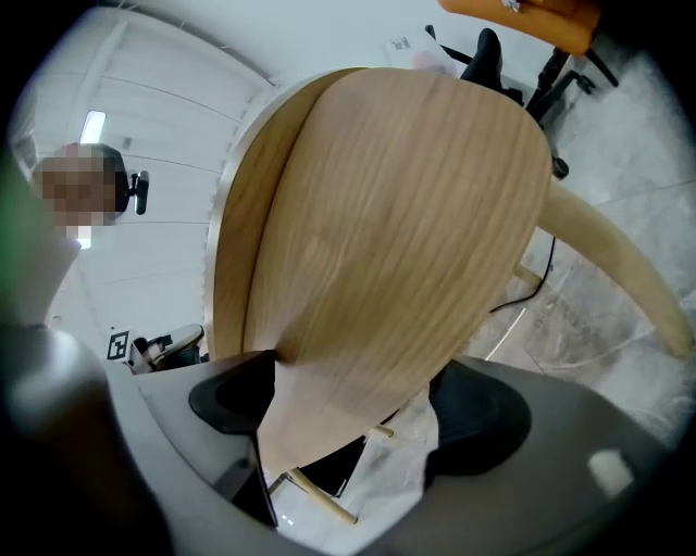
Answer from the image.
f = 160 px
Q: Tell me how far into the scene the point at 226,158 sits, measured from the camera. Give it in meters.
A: The depth is 1.568 m.
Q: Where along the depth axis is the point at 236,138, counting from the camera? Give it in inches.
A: Approximately 57.9 in.
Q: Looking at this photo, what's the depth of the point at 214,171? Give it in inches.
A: It's about 60.5 in away.
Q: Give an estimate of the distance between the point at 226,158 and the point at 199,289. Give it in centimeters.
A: 203.4 cm or so.
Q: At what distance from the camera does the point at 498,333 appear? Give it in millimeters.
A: The depth is 608 mm.
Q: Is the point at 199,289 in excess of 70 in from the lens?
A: yes
